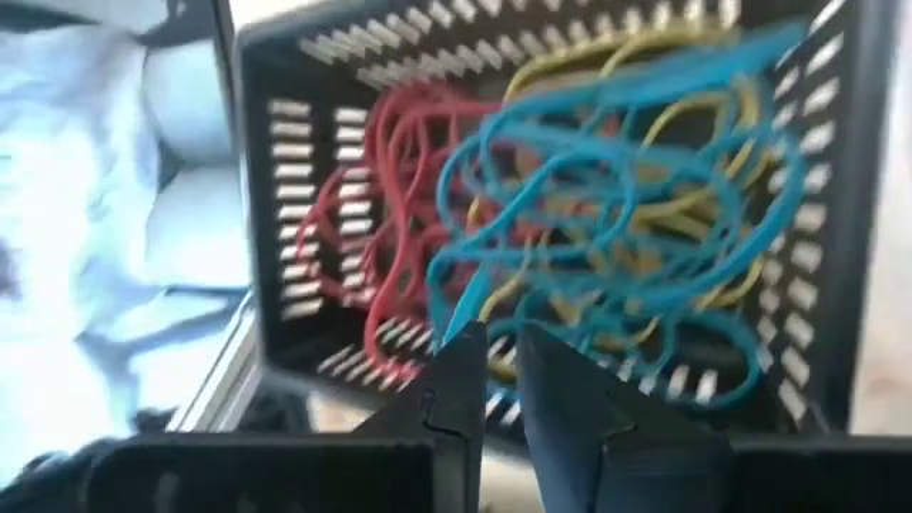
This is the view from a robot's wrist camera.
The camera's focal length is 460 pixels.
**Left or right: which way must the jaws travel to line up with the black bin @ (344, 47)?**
I'm going with left.

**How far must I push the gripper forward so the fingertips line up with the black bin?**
Around 5.8 centimeters forward.

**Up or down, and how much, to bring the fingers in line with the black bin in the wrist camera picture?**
About 6.7 centimeters up.

